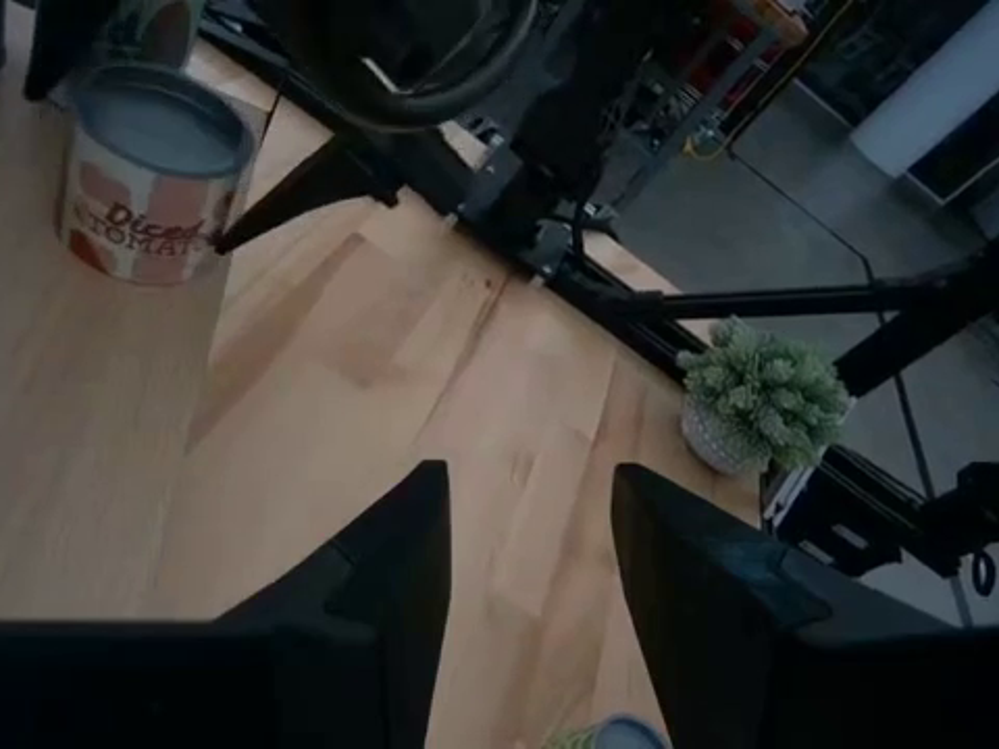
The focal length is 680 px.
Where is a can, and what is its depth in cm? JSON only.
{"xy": [148, 190], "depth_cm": 23.9}
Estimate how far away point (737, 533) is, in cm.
7.9
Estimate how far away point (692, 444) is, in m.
0.667
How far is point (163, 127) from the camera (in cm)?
25.0
